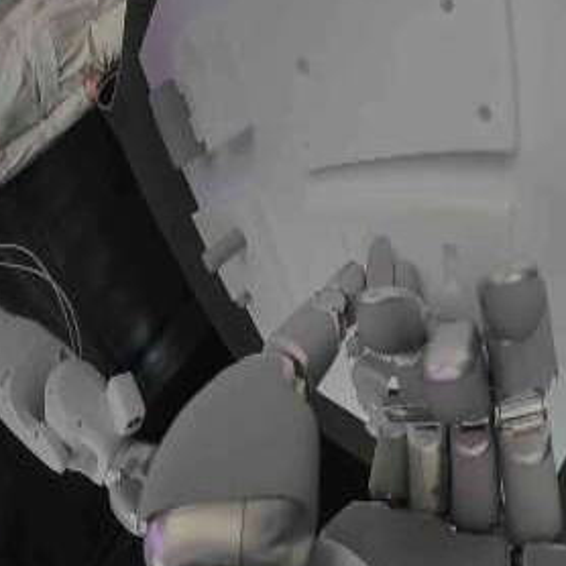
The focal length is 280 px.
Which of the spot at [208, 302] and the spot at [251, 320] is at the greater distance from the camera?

That would be the spot at [208, 302].

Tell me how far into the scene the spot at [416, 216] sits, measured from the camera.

It's 4.2 inches away.

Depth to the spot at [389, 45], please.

Roughly 3.3 inches.

